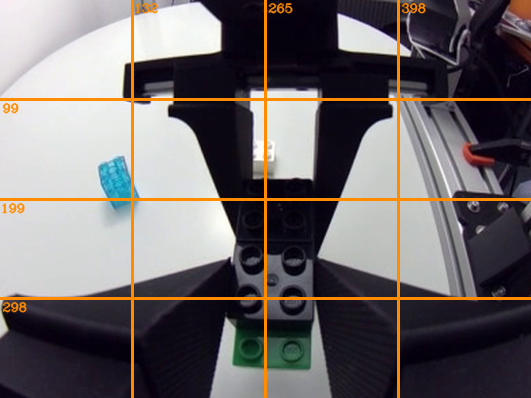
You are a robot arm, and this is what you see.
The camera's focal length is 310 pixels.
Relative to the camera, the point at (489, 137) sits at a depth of one hundred fifty-one centimetres.
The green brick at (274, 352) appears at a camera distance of eleven centimetres.
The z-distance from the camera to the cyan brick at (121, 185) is twenty-nine centimetres.
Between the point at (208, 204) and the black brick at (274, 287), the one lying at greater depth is the point at (208, 204).
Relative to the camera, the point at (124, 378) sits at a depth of three centimetres.
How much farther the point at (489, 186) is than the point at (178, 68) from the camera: fourteen centimetres.
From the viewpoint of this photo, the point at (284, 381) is twenty centimetres away.
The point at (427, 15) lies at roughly thirty centimetres from the camera.
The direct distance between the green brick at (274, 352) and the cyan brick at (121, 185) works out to twenty-four centimetres.
